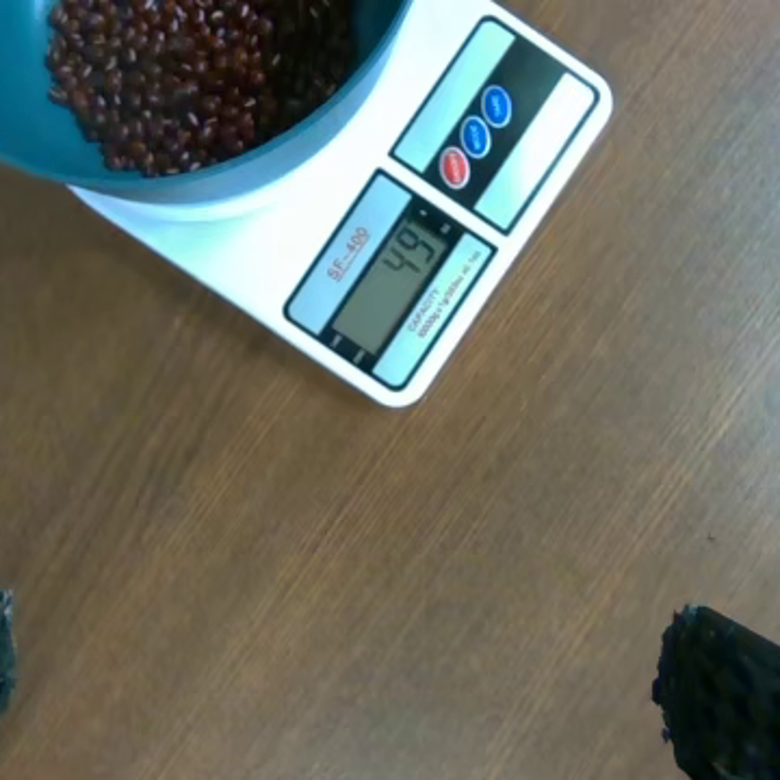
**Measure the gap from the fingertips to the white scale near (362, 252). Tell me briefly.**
The white scale near (362, 252) lies roughly 20 centimeters from the fingertips.

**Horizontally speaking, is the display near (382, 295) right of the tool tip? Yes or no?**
Yes.

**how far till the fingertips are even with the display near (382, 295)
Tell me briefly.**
The axial distance from the jaws to the display near (382, 295) is 19 centimeters.

